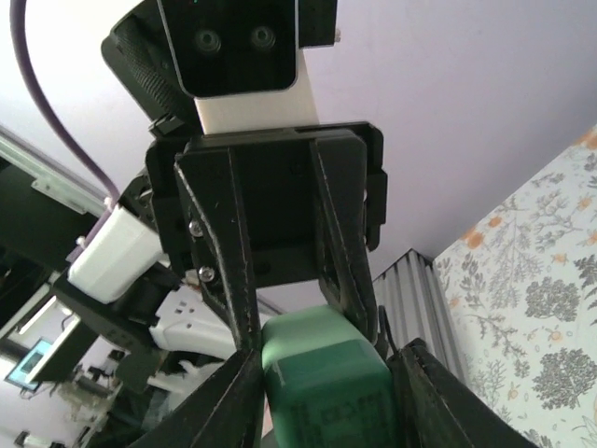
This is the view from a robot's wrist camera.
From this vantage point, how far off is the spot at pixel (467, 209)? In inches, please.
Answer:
26.0 inches
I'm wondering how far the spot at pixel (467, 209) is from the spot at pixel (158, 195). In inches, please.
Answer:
23.5 inches
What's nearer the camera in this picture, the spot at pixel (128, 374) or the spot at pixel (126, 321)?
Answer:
the spot at pixel (126, 321)
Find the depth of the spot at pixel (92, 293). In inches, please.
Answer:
16.8 inches
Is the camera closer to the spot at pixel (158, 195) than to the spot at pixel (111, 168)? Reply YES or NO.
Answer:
YES
